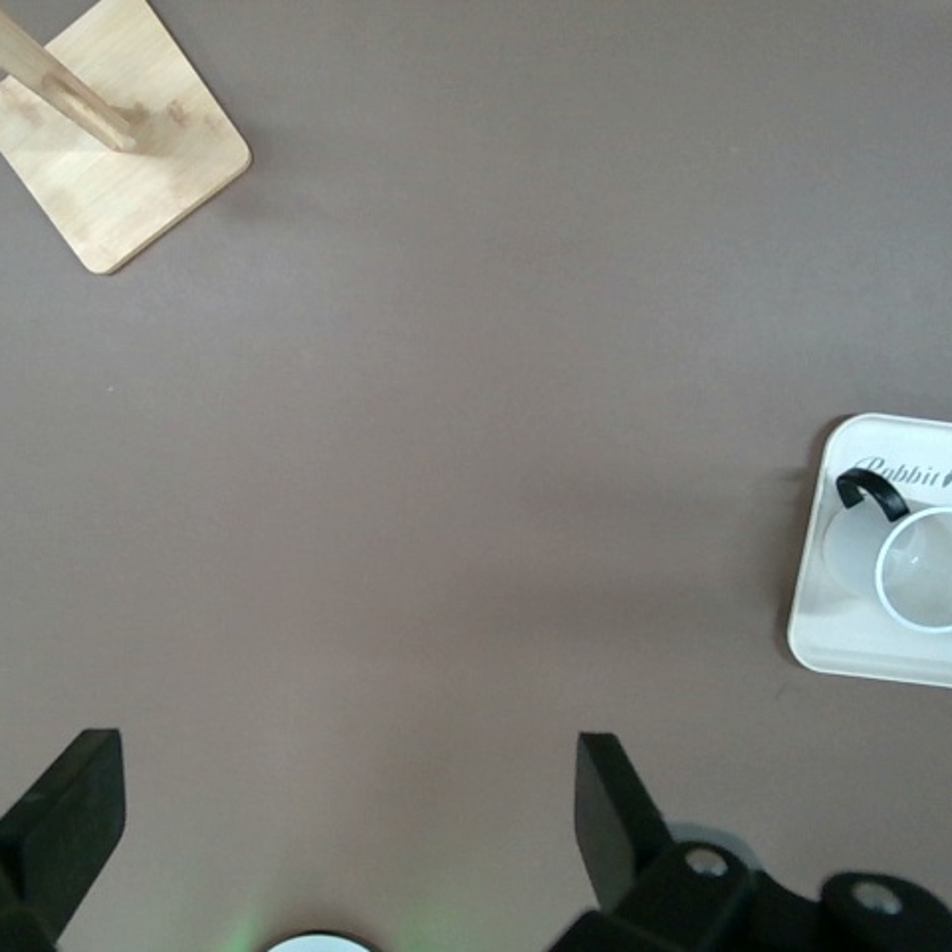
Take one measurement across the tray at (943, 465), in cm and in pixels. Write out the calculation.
Physical size ≈ 22.1 cm
Opposite edges: (904, 682), (933, 422)
Size in pixels = √((933 − 904)² + (682 − 422)²) = 262 px
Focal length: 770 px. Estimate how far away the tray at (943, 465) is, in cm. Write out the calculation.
Distance from the camera = focal length × physical size / size in pixels = 770 × 22.1 / 262 = 65.0 cm
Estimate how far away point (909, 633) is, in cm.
64.7
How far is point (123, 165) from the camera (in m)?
0.60
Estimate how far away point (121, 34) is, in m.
0.59
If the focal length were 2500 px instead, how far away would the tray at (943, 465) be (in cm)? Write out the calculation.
Distance from the camera = focal length × physical size / size in pixels = 2500 × 22.1 / 262 = 210.9 cm
